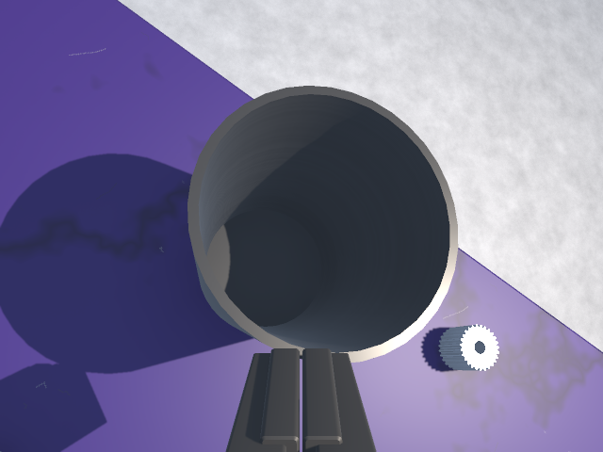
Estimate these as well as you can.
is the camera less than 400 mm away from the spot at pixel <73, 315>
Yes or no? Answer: Yes
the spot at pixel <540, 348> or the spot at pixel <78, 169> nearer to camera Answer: spot at pixel <78, 169>
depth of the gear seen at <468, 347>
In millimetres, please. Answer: 237
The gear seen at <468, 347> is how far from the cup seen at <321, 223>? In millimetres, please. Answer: 89
